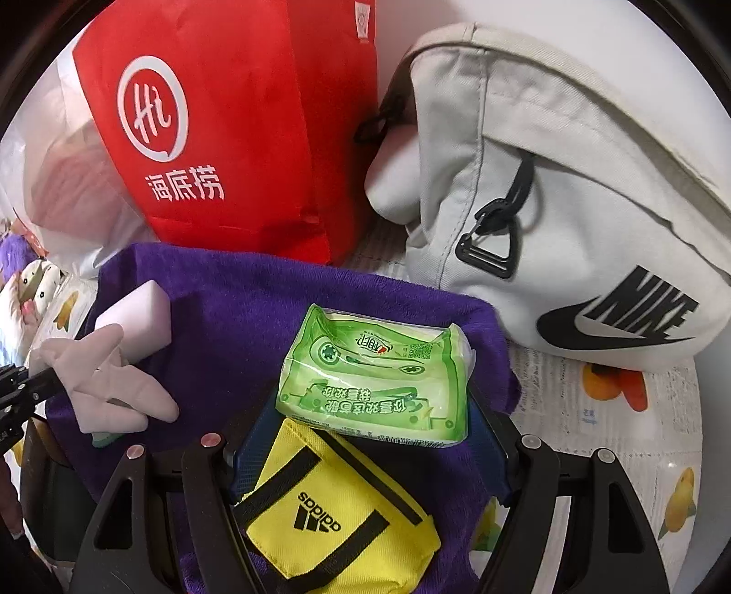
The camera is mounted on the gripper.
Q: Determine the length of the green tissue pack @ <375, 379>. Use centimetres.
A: 7.3 centimeters
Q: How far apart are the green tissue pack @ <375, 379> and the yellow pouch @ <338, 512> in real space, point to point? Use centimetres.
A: 7.2 centimeters
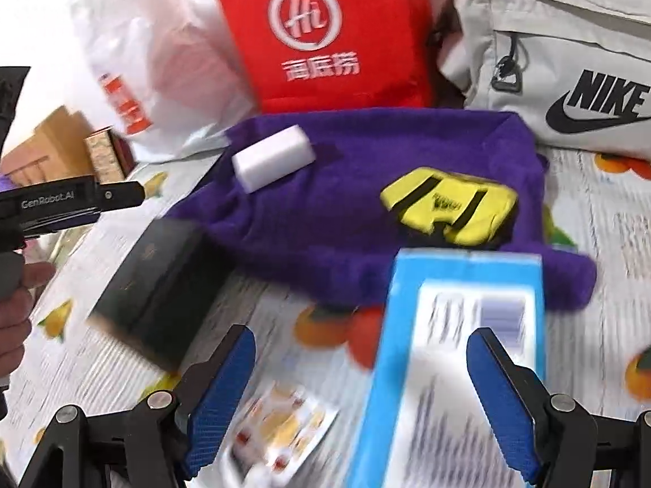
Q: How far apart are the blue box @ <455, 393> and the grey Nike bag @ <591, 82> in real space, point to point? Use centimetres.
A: 31.2 centimeters
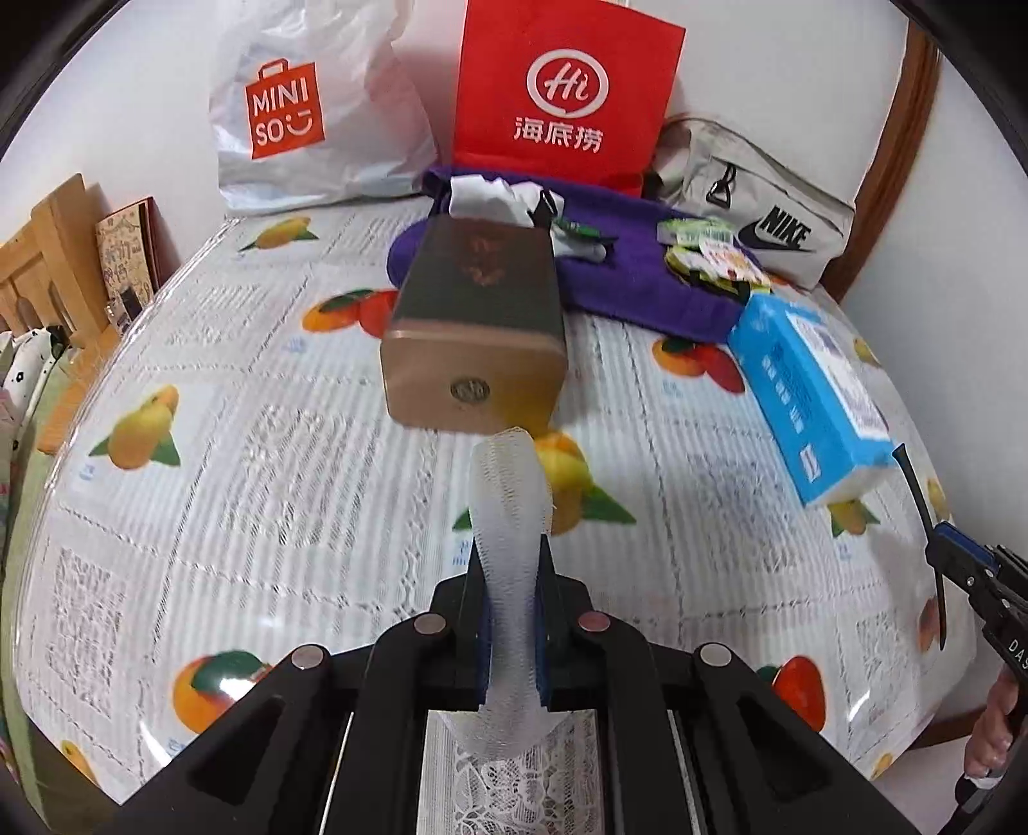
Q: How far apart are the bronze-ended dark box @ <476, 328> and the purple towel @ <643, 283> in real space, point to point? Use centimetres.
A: 16.1 centimeters
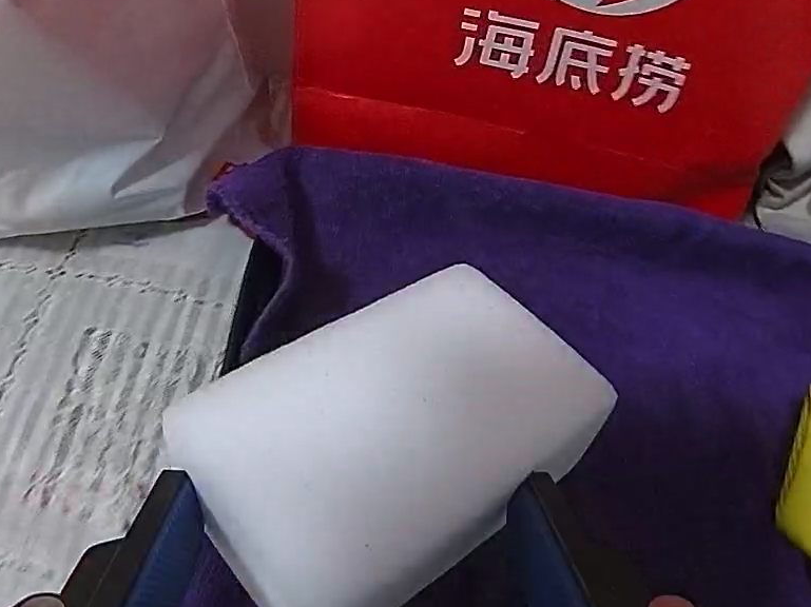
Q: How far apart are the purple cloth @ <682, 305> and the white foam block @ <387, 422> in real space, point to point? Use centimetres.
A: 21.7 centimeters
